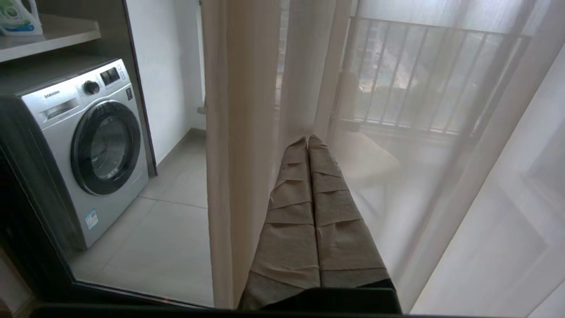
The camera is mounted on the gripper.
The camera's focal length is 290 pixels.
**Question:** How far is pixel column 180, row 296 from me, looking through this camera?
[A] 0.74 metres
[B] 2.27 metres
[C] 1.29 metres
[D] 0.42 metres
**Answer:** [C] 1.29 metres

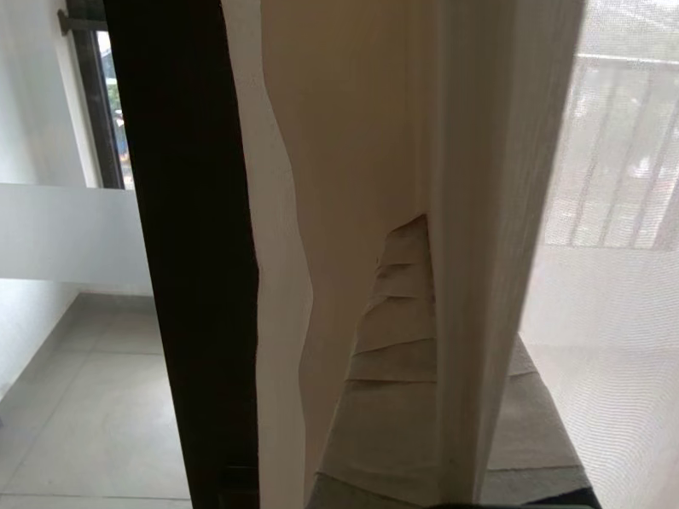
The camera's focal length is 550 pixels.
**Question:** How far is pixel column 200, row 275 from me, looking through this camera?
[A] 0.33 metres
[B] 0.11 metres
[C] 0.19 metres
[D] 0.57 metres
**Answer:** [A] 0.33 metres

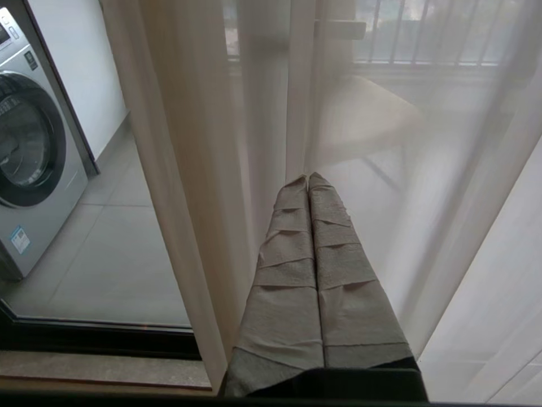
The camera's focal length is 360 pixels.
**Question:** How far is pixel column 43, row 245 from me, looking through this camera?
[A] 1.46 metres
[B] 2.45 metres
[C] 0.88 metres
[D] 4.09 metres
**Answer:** [A] 1.46 metres

